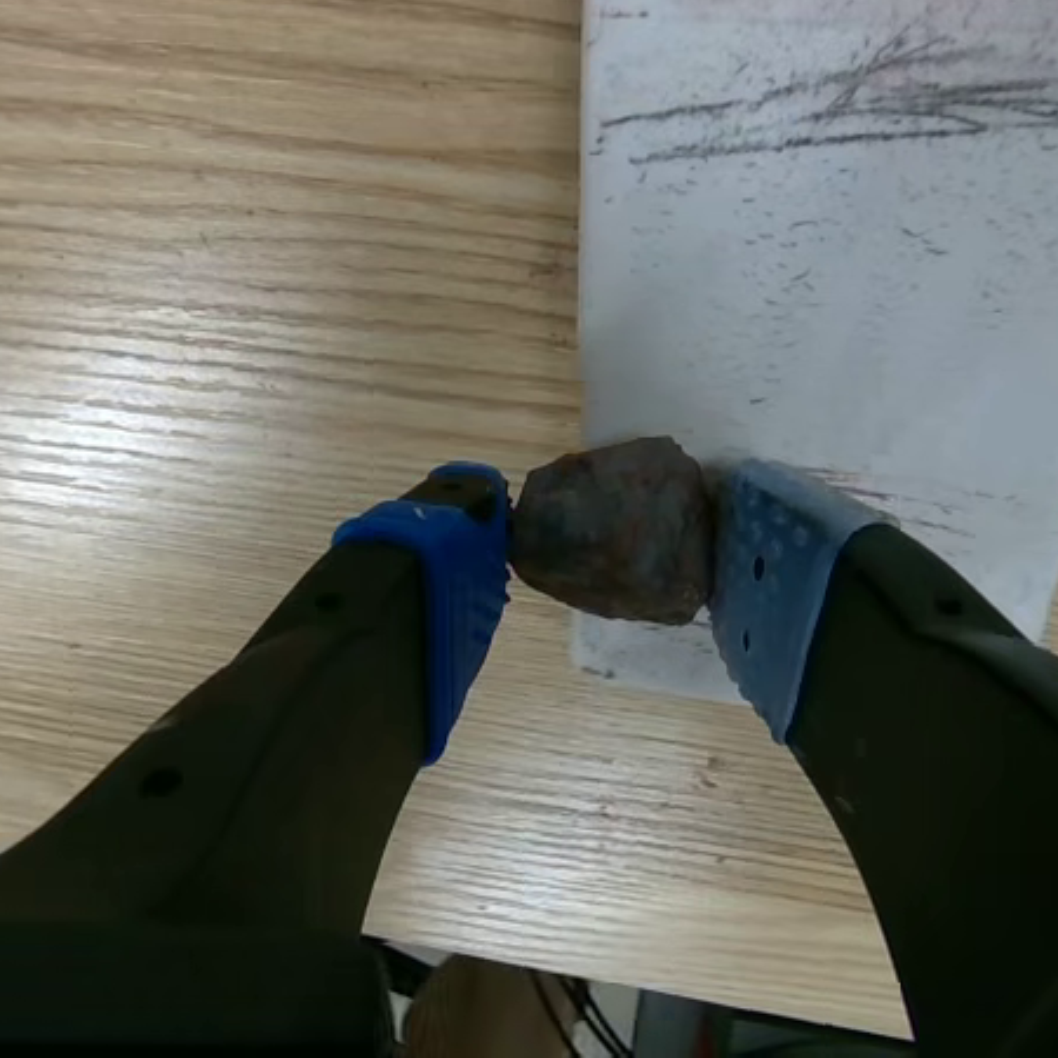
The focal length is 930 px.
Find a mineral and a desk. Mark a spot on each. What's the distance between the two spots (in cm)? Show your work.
Mineral: at (617, 527), depth: about 12.8 cm
Desk: at (125, 285), depth: about 13.3 cm
Offset in the image plane: about 7.8 cm
Depth offset = 13.3 - 12.8 = 0.5 cm
Distance = sqrt(offset in the image plane^2 + depth offset^2) = sqrt(7.8^2 + 0.5^2) = 7.8 cm
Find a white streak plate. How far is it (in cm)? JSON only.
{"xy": [878, 285], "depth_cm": 9.9}
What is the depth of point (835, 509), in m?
0.115
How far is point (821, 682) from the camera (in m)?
0.115
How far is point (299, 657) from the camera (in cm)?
9.1
